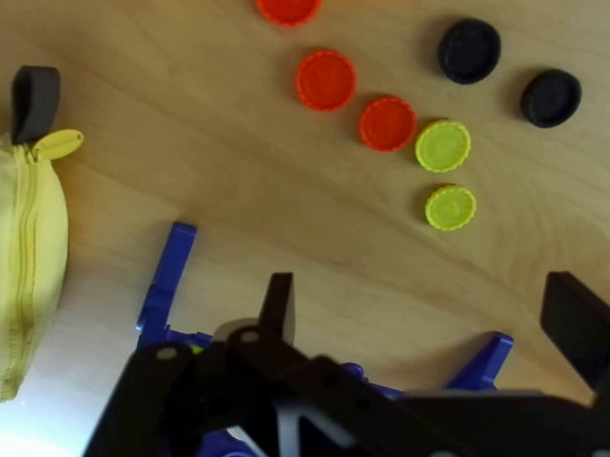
Which is further off, the spot at column 111, row 343 or the spot at column 428, row 140?
1. the spot at column 111, row 343
2. the spot at column 428, row 140
1.
closer one? the spot at column 325, row 277 / the spot at column 238, row 136
1. the spot at column 325, row 277
2. the spot at column 238, row 136
2.
Work out how far the spot at column 238, row 136 is from the spot at column 516, row 125.
1. 0.160 m
2. 0.371 m
3. 0.244 m
1.
Report the depth value at the spot at column 516, row 125.
1. 0.145 m
2. 0.264 m
2.
Estimate the distance from the camera to the spot at column 171, row 381.
1. 0.150 m
2. 0.100 m
2.
